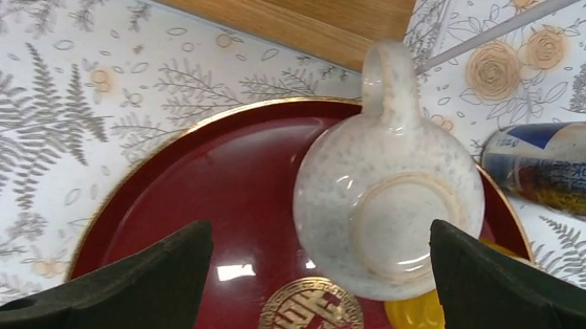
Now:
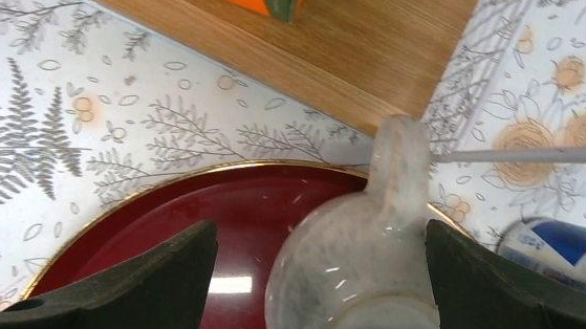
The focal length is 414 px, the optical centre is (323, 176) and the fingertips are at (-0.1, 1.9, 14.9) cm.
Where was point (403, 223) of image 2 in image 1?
[402, 121]
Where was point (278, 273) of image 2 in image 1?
[303, 183]
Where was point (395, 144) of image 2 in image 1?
[384, 60]
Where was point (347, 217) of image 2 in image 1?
[355, 126]
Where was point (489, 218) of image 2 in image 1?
[470, 132]
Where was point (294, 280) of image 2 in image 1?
[319, 183]
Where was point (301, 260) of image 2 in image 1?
[322, 166]
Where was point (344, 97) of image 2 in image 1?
[330, 39]
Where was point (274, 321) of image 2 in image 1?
[306, 223]
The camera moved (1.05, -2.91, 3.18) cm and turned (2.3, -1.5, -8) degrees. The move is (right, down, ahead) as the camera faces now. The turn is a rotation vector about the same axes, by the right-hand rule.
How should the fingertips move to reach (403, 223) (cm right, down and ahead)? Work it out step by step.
Match in image 1: (402, 121)
Lens distortion: small
Corrected for the turn = (402, 121) rotated by (-2.3, 1.5, 8) degrees = (419, 150)
Parallax in y = 150 - 223 = -73 px
Pixels from centre = 150 - 176 = -26 px
Depth = (focal length × move down - pixels from centre × move ahead) / parallax = (414 × (-2.91) - (-26) × 3.18) / (-73) = (-1204.74 - (-82.68)) / (-73) = -1122.06 / (-73) = 15.4 cm
Right of the camera = (x - centre x) × depth / focal length = (403 - 323) × 15.4 / 414 = 3.0 cm
Down from the camera = (y - centre y) × depth / focal length = (223 - 176) × 15.4 / 414 = 1.7 cm
From the fingertips = (right, down, depth) - fingertips = (3.0, 1.7, 15.4) - (-0.1, 1.9, 14.9) = (3.1, -0.2, 0.5) cm
Is that point where the fingertips would close? maybe
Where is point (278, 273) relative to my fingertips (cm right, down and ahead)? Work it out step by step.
Match in image 1: (303, 183)
Lens distortion: small
Corrected for the turn = (303, 183) rotated by (-2.3, 1.5, 8) degrees = (312, 197)
Parallax in y = 197 - 273 = -76 px
Pixels from centre = 197 - 176 = 21 px
Depth = (focal length × move down - pixels from centre × move ahead) / parallax = (414 × (-2.91) - 21 × 3.18) / (-76) = (-1204.74 - 66.78) / (-76) = -1271.52 / (-76) = 16.7 cm
Right of the camera = (x - centre x) × depth / focal length = (278 - 323) × 16.7 / 414 = -1.8 cm
Down from the camera = (y - centre y) × depth / focal length = (273 - 176) × 16.7 / 414 = 3.9 cm
From the fingertips = (right, down, depth) - fingertips = (-1.8, 3.9, 16.7) - (-0.1, 1.9, 14.9) = (-1.7, 2.0, 1.8) cm
Is that point where the fingertips would close? no
